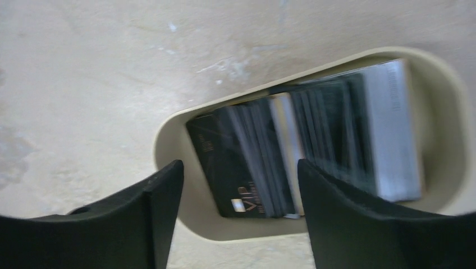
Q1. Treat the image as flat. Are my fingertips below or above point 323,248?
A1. above

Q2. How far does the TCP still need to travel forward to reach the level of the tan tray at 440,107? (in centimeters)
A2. 2.7 cm

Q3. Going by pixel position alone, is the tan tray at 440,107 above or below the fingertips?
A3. above

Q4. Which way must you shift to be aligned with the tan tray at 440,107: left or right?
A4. right

